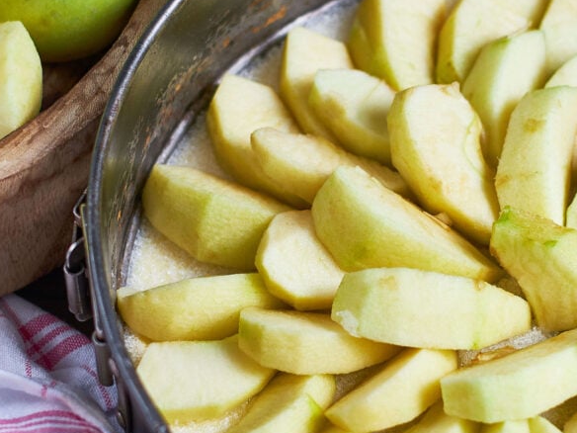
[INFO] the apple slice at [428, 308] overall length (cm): 5.8
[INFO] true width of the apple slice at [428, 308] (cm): 2.1
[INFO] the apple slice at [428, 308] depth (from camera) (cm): 51.5
